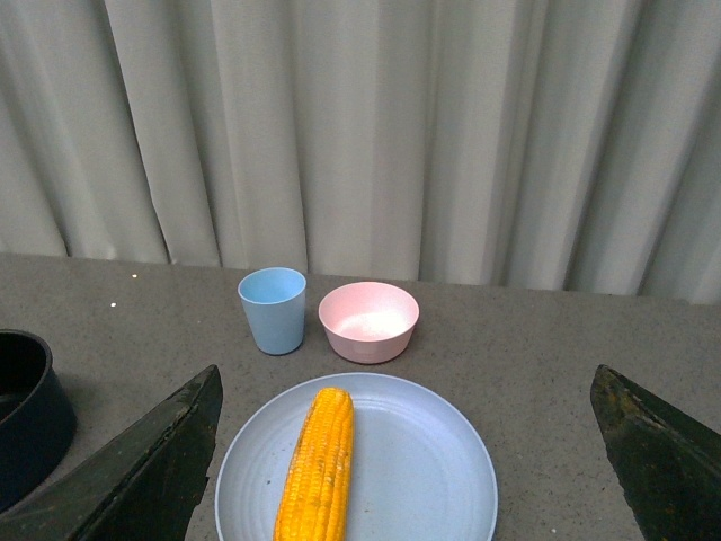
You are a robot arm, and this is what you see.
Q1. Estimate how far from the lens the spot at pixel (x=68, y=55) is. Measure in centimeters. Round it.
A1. 56

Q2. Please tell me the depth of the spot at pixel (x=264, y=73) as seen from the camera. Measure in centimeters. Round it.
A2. 55

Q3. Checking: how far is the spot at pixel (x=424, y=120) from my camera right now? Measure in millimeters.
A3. 577

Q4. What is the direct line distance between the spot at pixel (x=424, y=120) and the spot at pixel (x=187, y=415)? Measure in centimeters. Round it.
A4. 56

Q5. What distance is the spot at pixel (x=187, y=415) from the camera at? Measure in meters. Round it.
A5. 0.08

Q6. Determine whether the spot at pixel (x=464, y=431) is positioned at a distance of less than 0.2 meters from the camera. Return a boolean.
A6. false

